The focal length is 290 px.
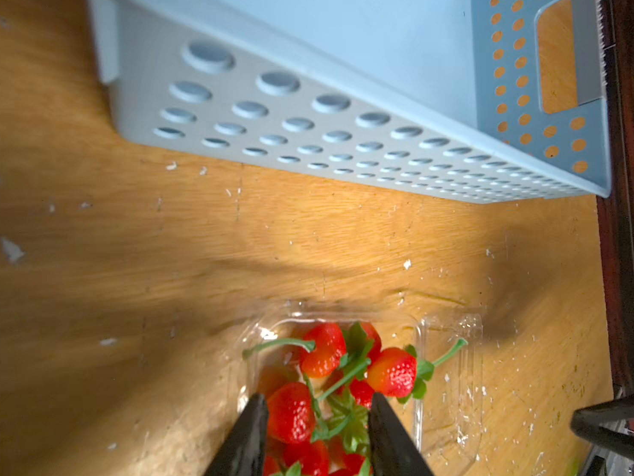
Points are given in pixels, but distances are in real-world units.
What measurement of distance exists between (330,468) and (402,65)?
226mm

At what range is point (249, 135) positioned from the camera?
9.1cm

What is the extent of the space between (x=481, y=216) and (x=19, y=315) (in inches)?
12.01

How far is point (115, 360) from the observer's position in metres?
0.098

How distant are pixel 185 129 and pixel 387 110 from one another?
2.35 inches

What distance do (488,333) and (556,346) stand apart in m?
0.199

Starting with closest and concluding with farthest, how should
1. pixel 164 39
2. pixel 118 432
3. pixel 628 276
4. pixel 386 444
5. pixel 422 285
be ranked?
pixel 164 39 → pixel 386 444 → pixel 118 432 → pixel 422 285 → pixel 628 276

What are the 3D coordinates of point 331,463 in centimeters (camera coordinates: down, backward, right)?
(9.7, -13.2, 0.6)

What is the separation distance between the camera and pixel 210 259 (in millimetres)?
119

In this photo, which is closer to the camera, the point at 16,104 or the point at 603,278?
the point at 16,104

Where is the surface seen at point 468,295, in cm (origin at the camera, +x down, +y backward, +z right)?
(4.6, -24.9, 12.8)

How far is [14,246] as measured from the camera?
8.3 cm

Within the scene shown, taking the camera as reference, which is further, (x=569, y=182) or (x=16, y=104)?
(x=569, y=182)

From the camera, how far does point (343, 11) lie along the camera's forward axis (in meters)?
0.165

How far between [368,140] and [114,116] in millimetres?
79

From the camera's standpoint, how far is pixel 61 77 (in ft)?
0.295

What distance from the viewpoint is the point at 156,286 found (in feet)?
0.349

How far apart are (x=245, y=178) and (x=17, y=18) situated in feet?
0.272

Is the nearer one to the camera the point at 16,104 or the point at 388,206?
the point at 16,104

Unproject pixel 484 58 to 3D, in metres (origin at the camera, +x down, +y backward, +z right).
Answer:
(-0.143, -0.252, 0.142)

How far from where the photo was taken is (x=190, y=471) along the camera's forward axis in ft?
0.364

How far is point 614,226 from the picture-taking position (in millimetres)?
568

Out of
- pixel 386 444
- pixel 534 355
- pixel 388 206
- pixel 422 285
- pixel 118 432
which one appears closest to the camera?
pixel 386 444
